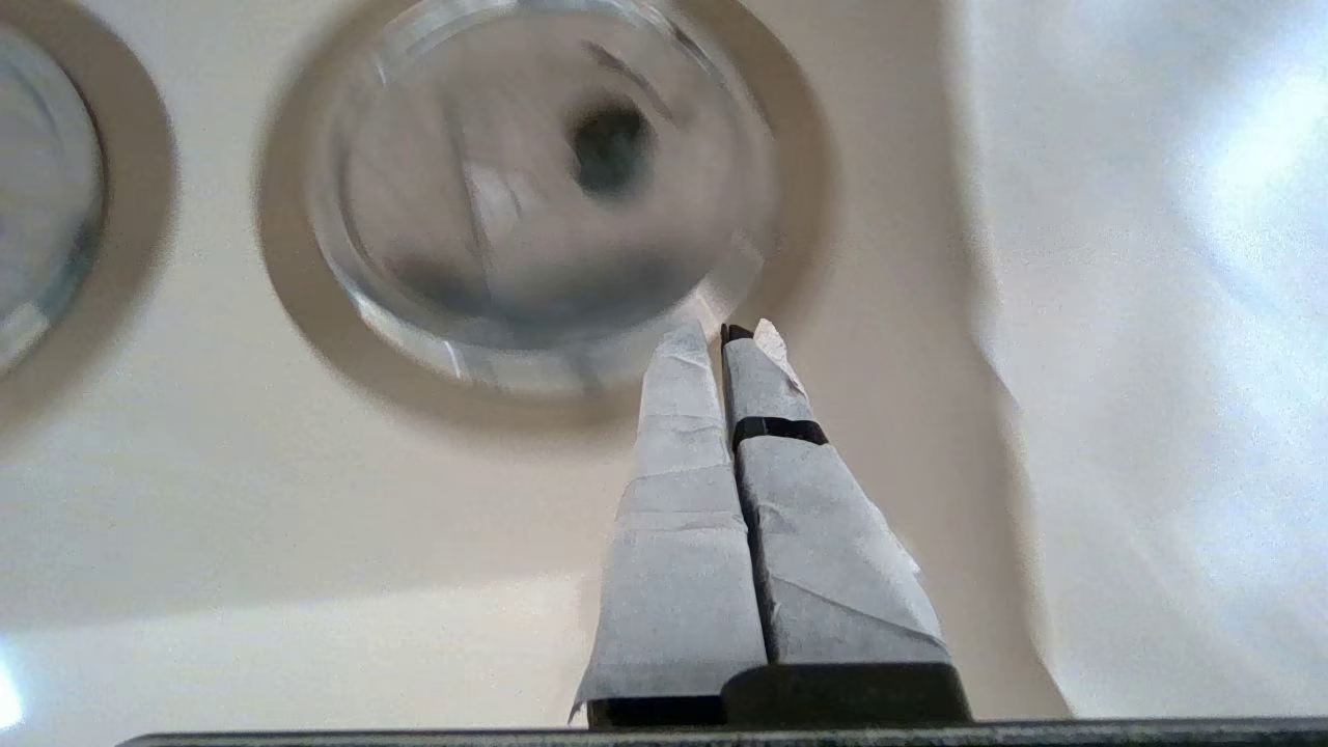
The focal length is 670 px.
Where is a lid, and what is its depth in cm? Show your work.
Location: (542, 167)
Opposite edges: (309, 195), (775, 195)
Span in the image = 775 - 309 = 466 px
True span ≈ 25.1 cm
Distance from the camera = focal length * true span / span in the image = 670 * 25.1 / 466 = 36.1 cm
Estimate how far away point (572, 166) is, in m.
0.37
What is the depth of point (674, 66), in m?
0.38
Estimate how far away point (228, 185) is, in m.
0.36
